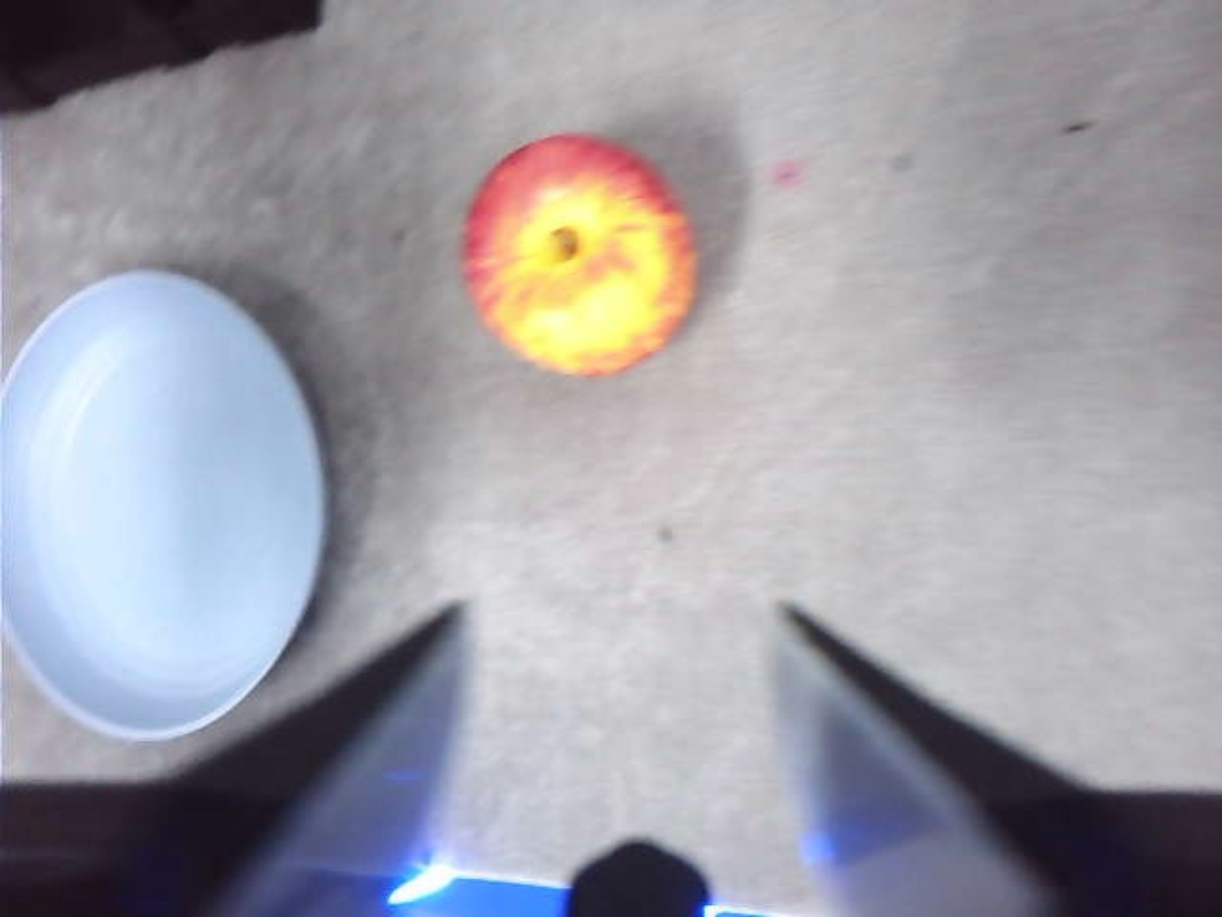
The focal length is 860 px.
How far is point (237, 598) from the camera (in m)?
0.38
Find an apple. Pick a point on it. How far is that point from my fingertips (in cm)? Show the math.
Where the fingertips would meet: at (625, 622), depth ~ 13.4 cm
Apple: at (579, 253), depth ~ 26.0 cm
Forward = object depth - fingertip depth = 26.0 - 13.4 = 12.6 cm
Right of the fingertips ~ -1.4 cm
Down from the fingertips ~ -8.7 cm
Straight-line distance = sqrt(forward**2 + right**2 + down**2) = sqrt(12.6**2 + (-1.4)**2 + (-8.7)**2) = 15.4 cm
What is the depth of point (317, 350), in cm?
37.1
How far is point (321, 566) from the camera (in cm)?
36.9
